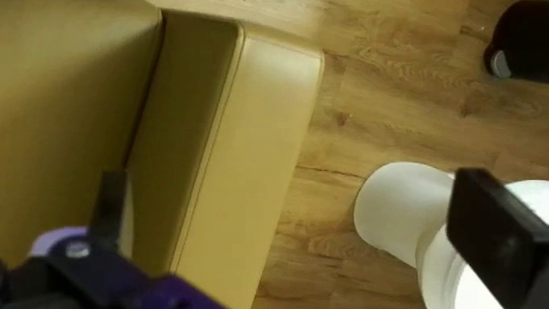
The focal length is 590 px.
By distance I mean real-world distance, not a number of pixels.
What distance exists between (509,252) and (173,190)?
45.0cm

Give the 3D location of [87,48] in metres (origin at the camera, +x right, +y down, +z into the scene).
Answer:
(-0.226, -0.129, 0.690)

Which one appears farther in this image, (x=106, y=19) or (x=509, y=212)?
(x=106, y=19)

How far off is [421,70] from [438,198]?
350mm

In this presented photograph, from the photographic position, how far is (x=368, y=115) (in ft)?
4.910

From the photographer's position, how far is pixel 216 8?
1.272 meters

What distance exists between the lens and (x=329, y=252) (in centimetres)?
155.6

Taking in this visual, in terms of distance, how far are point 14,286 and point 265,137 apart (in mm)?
457

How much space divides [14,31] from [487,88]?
4.187 ft

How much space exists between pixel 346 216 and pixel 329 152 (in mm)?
185

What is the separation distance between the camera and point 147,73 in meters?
0.725

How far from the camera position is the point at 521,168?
5.663 ft

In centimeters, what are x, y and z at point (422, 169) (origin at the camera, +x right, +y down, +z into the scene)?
(35.2, 3.4, 151.2)

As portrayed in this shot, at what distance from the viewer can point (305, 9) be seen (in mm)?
1356

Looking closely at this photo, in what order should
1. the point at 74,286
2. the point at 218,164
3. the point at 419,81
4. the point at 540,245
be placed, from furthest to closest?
the point at 419,81, the point at 218,164, the point at 540,245, the point at 74,286

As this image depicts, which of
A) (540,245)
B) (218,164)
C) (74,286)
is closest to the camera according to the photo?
(74,286)

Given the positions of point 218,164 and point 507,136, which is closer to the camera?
point 218,164

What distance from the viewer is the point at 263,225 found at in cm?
57.6

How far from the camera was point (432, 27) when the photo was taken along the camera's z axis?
1.501 metres

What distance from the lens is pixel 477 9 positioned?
5.040ft

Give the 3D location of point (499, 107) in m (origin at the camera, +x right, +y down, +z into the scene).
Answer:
(0.574, -0.124, 1.643)

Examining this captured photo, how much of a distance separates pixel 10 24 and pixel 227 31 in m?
0.281
